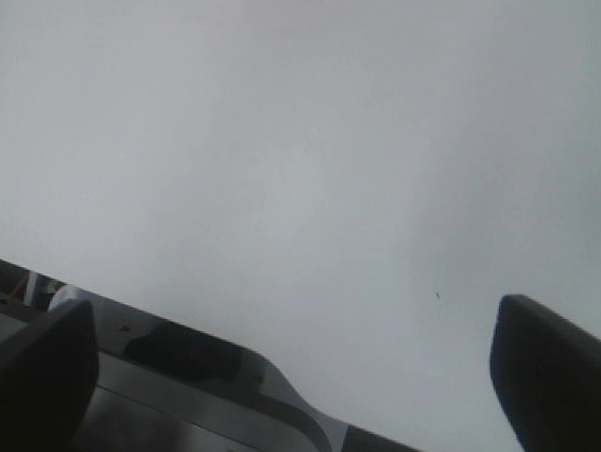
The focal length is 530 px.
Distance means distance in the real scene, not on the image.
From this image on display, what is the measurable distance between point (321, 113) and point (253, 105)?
46mm

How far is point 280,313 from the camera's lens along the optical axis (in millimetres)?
357

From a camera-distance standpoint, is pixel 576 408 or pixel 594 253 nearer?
pixel 576 408

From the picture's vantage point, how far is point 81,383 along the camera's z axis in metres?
0.113

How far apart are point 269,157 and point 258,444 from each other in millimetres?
192

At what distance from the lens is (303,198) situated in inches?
13.64

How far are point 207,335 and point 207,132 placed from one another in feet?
0.457

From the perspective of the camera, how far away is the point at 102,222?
0.381 metres

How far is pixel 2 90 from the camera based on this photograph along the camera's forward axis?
39.0 cm

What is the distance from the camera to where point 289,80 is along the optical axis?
1.119 feet

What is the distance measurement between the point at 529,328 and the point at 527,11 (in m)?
0.261

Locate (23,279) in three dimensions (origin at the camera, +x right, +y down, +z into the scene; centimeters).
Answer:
(-20.9, 4.0, 40.5)

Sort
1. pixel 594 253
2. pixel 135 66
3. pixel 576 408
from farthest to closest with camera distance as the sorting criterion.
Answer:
pixel 135 66 → pixel 594 253 → pixel 576 408

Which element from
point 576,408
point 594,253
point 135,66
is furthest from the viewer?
point 135,66

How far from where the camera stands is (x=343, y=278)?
346 mm

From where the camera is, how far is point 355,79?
1.089 feet

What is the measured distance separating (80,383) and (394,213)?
9.80 inches

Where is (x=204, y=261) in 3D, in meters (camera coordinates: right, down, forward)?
(-0.066, 0.024, 0.366)

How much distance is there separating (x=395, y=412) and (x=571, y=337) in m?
0.266

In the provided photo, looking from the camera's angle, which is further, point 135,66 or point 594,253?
point 135,66

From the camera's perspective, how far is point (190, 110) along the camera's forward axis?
35.8 cm

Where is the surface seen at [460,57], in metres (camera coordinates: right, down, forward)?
(0.096, -0.101, 0.317)
